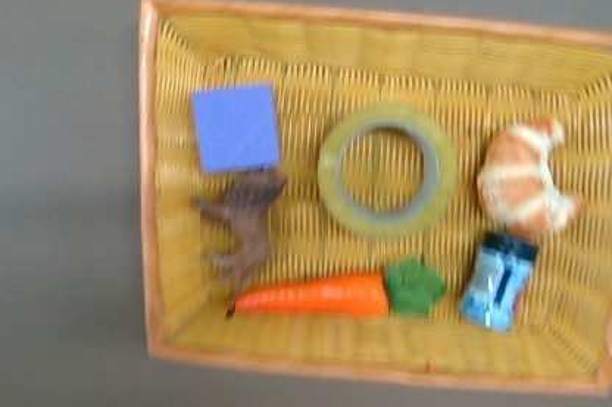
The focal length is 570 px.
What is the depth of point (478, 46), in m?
0.431
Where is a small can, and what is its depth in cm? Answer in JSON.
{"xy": [503, 265], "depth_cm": 47.2}
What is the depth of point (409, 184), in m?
0.503
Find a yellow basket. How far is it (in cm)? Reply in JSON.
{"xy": [474, 74], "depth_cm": 46.7}
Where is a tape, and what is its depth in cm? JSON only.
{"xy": [415, 216], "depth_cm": 46.7}
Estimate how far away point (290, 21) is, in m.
0.417
